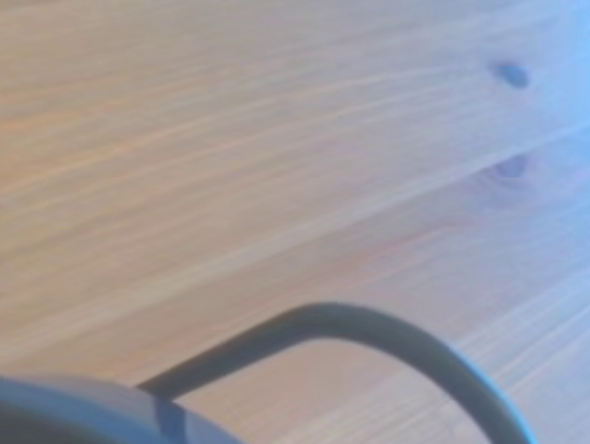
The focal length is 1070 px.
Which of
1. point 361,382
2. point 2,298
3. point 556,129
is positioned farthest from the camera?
point 556,129

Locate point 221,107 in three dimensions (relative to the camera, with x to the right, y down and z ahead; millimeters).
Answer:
(-22, -34, 319)

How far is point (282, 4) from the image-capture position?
0.355m

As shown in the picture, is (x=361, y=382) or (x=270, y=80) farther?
(x=270, y=80)

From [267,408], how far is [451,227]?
102 mm

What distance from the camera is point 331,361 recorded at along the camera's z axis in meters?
0.294

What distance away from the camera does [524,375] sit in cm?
33.1

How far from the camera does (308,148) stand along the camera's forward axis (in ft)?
1.080

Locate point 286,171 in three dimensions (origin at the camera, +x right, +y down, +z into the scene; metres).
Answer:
(-0.003, -0.015, 0.320)

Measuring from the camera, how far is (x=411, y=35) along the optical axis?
38.2cm

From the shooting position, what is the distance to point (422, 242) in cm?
33.6

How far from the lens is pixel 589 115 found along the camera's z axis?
16.32 inches

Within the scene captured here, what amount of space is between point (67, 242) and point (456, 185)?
5.62 inches

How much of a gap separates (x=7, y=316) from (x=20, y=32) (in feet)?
0.282

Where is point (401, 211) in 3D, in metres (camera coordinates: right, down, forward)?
(0.033, -0.003, 0.338)

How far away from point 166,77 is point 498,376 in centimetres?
13.3

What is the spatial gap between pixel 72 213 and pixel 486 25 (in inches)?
7.83

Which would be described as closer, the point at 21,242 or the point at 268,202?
the point at 21,242

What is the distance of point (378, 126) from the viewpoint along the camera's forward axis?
1.151 ft

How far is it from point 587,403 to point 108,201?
0.538 feet

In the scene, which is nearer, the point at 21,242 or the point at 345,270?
the point at 21,242

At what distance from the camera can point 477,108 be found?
38.2cm

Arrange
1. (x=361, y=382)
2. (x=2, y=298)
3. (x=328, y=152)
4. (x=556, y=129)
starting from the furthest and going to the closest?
(x=556, y=129) > (x=328, y=152) > (x=361, y=382) > (x=2, y=298)
